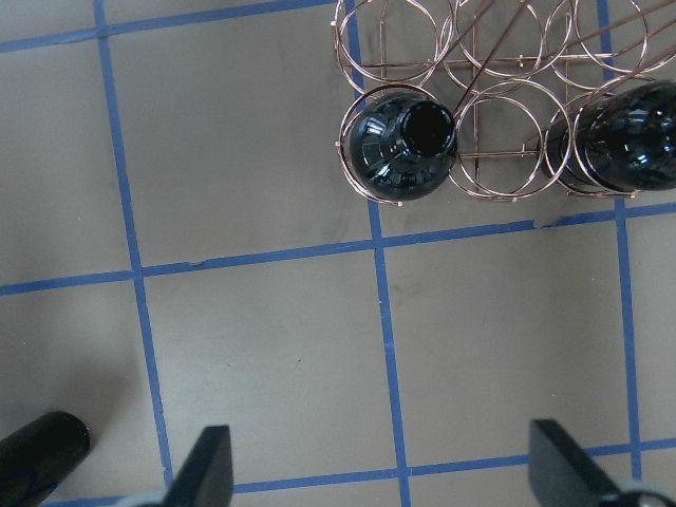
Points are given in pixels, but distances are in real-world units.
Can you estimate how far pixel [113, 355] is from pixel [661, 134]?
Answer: My estimate is 51.3 cm.
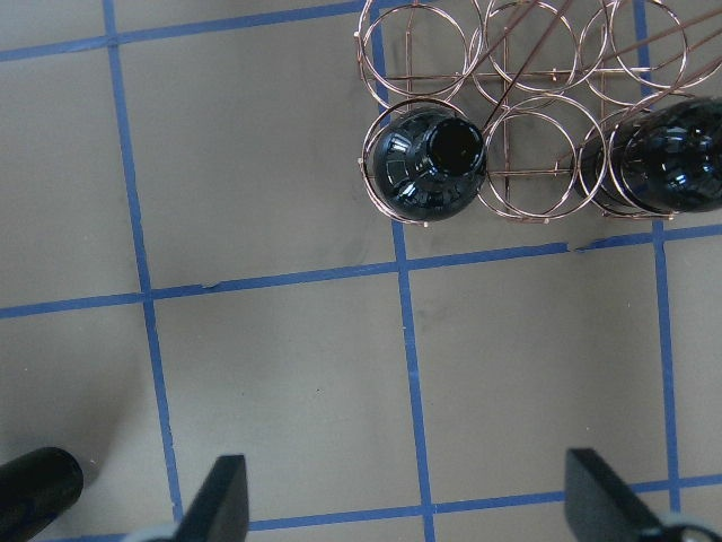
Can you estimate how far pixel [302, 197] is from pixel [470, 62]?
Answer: My estimate is 19.6 cm.
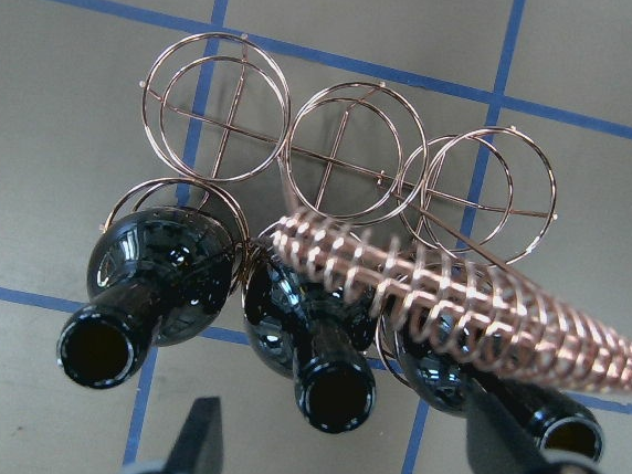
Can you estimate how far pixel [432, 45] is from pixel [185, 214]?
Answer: My estimate is 26.6 cm.
